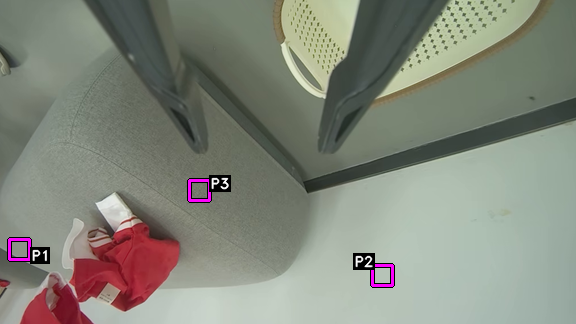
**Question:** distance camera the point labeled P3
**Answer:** 464 millimetres.

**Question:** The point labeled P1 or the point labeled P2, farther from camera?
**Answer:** The point labeled P1.

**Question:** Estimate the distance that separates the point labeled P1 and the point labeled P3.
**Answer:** 824 millimetres.

